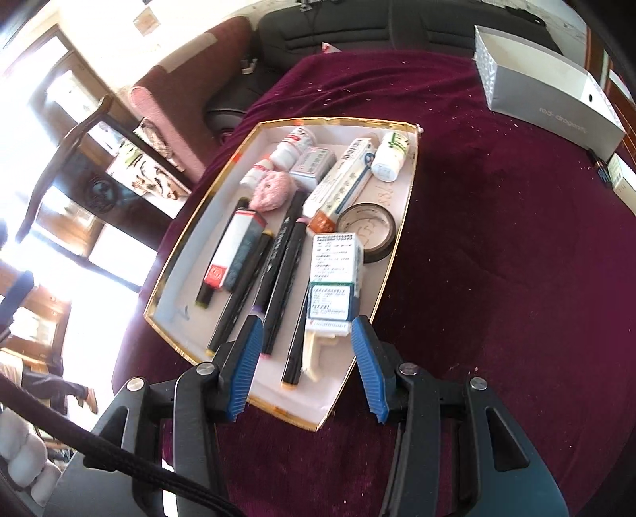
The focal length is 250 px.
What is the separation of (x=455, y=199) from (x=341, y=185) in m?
0.124

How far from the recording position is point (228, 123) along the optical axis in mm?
1076

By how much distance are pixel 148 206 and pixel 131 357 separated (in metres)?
0.443

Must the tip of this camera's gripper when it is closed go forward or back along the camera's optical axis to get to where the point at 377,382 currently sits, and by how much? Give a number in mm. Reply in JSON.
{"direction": "back", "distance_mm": 55}

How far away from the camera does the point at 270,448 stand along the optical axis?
0.172 m

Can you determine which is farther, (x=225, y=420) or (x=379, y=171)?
(x=379, y=171)

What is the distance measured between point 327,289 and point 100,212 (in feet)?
1.965

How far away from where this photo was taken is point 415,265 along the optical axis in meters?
0.207

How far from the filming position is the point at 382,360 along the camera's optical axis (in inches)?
3.28

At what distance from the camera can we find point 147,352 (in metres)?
0.242

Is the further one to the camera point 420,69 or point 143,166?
point 143,166

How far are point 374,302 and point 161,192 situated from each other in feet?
5.826

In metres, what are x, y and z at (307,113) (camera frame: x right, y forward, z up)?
(-0.001, 0.336, 0.233)

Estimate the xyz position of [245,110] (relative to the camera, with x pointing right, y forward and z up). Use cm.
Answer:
(-30.8, 100.9, 74.3)

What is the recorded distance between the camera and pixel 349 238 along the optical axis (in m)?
0.184

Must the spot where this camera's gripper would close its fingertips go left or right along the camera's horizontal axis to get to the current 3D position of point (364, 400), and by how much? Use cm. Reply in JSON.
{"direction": "right", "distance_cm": 4.4}

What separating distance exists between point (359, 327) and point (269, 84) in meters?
1.412

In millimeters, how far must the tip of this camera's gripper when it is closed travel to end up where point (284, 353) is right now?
90

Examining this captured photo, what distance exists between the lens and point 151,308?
0.226 m

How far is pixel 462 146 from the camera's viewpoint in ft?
0.797

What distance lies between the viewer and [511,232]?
0.186 m

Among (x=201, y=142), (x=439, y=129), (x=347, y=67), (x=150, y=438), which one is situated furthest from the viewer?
(x=201, y=142)

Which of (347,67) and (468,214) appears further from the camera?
(347,67)

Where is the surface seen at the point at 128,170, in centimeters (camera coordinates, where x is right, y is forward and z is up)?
(-141.0, 144.6, 72.3)

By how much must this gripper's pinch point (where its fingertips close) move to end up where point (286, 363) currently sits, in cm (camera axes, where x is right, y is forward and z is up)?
(-1.9, 6.4, -4.8)

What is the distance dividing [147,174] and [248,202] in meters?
1.604

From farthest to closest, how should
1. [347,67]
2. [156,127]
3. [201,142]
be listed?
[201,142]
[156,127]
[347,67]
